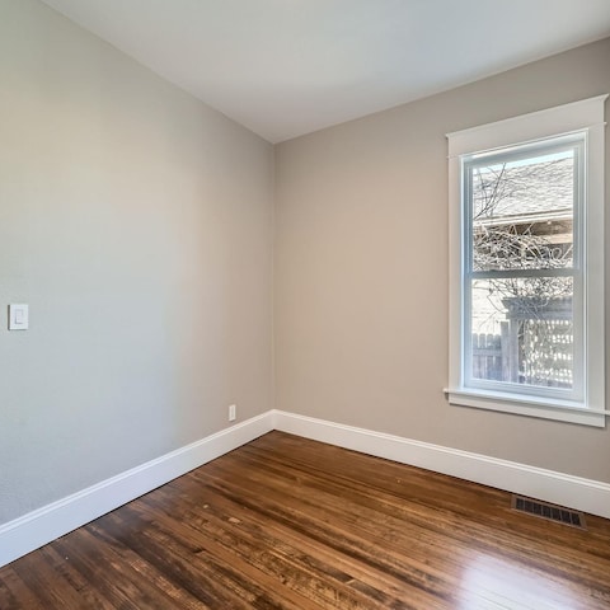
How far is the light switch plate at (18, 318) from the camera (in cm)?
173.6
